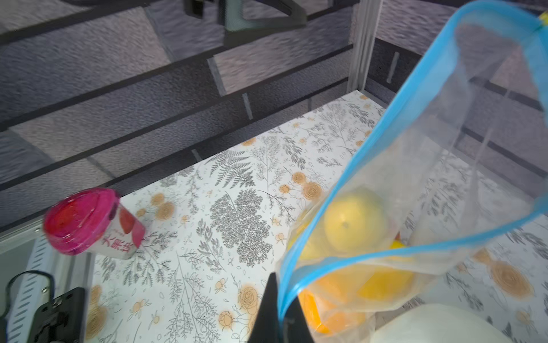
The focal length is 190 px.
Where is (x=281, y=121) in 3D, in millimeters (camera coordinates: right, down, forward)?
(14, -143, 572)

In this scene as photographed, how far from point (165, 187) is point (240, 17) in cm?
39.3

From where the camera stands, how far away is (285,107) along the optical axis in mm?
548

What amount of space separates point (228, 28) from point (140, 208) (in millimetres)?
404

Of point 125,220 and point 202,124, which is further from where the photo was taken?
point 202,124

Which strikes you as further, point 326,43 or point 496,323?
point 326,43

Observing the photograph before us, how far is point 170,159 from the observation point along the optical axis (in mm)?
481

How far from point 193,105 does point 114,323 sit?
38.3 centimetres

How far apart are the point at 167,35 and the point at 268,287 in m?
0.408

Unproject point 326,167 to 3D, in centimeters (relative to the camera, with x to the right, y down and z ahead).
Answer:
(10.8, -1.0, 41.1)

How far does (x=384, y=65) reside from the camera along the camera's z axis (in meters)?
0.506

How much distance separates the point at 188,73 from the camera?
15.02 inches

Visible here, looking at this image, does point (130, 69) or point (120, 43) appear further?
point (130, 69)

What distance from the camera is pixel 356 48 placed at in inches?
20.60

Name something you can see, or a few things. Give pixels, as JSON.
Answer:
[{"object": "zipper", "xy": [329, 199]}]

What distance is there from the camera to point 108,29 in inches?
11.61

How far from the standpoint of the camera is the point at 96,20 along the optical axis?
28.4cm

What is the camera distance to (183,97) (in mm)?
405
